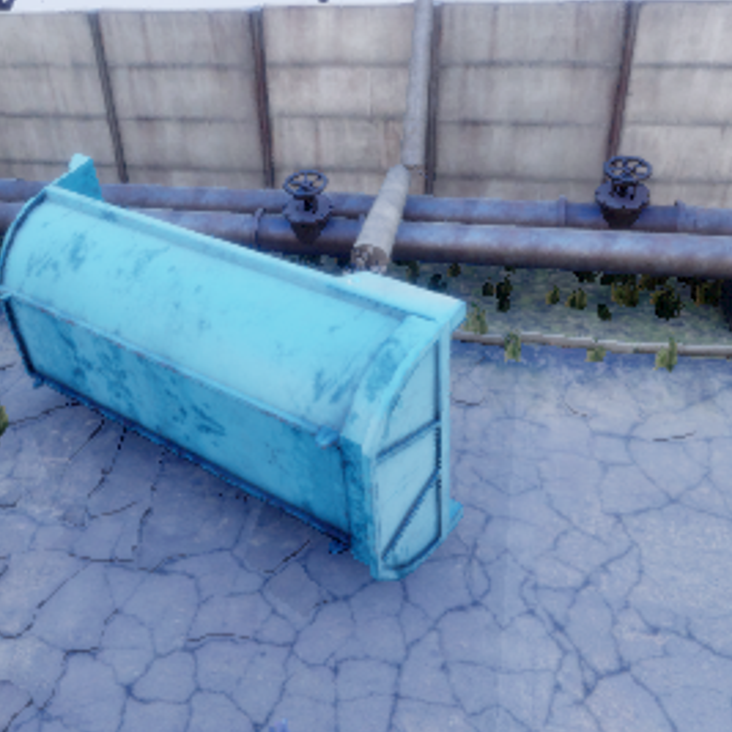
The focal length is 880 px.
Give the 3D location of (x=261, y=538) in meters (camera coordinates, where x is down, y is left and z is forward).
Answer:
(1.86, 1.17, 9.50)

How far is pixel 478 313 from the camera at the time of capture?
526 inches

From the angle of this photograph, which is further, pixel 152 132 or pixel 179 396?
pixel 152 132

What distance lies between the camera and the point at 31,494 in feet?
32.9

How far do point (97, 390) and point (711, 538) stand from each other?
694 centimetres

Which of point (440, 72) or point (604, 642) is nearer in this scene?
point (604, 642)

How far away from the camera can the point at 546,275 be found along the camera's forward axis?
14292mm

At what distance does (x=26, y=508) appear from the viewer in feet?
32.4

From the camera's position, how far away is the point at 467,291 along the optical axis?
13898 mm

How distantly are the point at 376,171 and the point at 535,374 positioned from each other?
5.38 metres

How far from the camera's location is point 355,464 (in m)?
7.75

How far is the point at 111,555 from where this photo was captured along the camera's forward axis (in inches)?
361

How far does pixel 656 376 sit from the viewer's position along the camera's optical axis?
473 inches

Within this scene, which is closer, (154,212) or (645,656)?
(645,656)

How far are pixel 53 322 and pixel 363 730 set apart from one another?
18.4 ft

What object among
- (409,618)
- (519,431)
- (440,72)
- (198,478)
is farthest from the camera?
(440,72)

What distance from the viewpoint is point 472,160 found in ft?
49.8

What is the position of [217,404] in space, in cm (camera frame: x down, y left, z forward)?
(37, 152, 872)

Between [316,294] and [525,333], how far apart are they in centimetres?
494

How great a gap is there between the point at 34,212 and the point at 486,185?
26.3 feet

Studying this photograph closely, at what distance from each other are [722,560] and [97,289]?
7090 millimetres

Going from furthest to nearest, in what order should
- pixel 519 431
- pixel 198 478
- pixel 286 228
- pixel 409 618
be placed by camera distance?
pixel 286 228 → pixel 519 431 → pixel 198 478 → pixel 409 618

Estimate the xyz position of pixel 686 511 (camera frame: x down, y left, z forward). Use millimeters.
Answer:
(1546, -3379, 9959)
